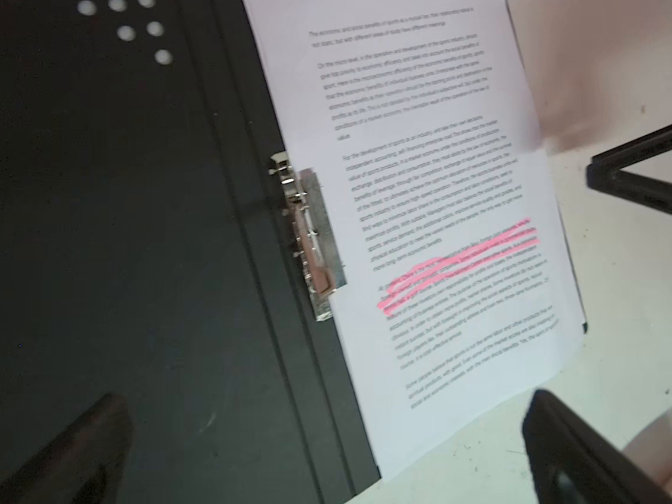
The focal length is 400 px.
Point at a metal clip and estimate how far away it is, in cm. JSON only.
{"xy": [307, 216], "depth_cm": 24.5}
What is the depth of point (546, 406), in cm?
8.7
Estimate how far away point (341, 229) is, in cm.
25.5
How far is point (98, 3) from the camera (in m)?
0.210
